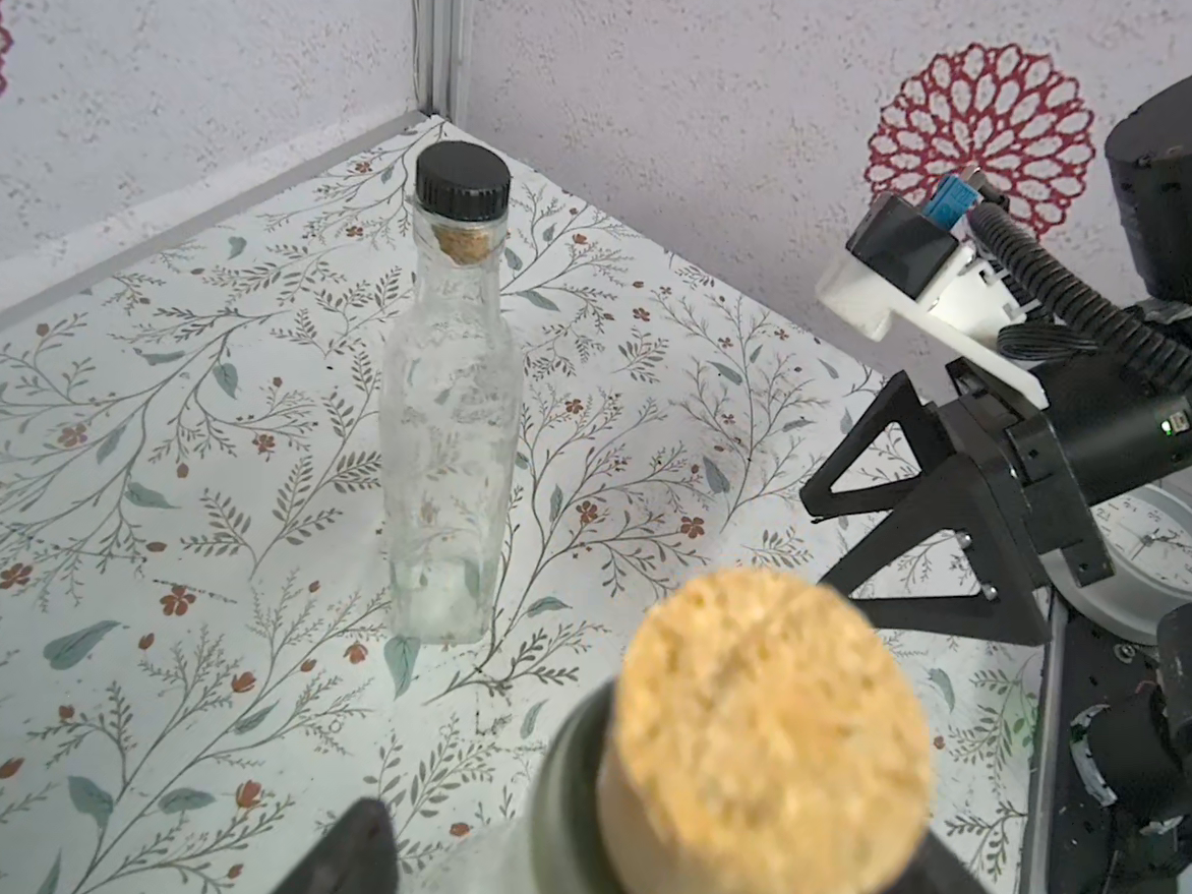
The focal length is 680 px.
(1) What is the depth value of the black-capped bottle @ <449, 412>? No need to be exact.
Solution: Estimated at 10 in.
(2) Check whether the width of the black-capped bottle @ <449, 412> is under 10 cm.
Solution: yes
